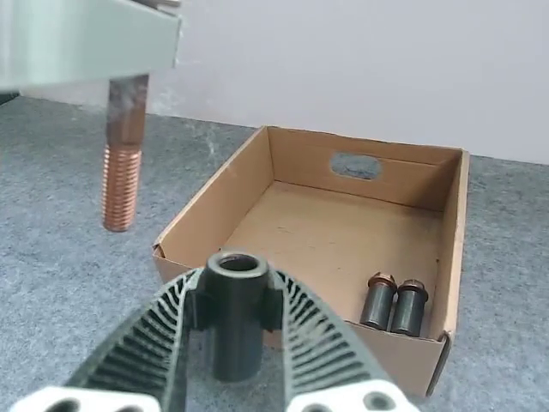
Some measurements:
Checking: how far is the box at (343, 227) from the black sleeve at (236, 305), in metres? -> around 0.25 m
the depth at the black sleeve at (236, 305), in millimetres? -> around 110 mm
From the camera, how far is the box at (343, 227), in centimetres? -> around 35 cm
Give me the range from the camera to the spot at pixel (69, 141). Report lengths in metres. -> around 0.55 m
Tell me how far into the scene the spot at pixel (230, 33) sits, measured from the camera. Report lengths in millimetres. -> around 454 mm
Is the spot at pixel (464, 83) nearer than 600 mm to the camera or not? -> yes
